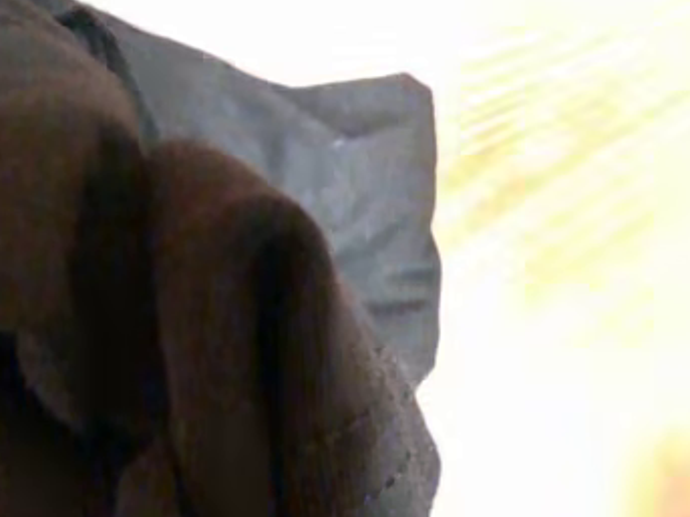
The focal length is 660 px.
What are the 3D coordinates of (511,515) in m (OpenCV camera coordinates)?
(0.086, 0.134, 0.350)

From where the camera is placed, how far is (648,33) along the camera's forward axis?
12.45 inches

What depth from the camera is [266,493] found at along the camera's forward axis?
6.4cm

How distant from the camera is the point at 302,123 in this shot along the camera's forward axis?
258 mm

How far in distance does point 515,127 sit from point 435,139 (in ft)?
0.133

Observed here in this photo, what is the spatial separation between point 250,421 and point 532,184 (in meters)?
0.267

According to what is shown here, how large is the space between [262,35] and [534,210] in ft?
0.488

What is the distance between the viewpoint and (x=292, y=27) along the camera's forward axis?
255 mm

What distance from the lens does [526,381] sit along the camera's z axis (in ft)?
1.095

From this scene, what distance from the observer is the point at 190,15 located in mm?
240

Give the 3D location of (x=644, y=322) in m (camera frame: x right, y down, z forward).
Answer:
(0.152, 0.033, 0.354)

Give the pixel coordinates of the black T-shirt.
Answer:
(29, 302)

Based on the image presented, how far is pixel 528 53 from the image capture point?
29.5cm

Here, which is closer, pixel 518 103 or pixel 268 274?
pixel 268 274

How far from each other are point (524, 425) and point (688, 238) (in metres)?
0.127

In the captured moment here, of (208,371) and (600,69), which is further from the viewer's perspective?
(600,69)

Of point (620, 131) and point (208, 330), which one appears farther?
point (620, 131)

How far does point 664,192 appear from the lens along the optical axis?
1.116 feet
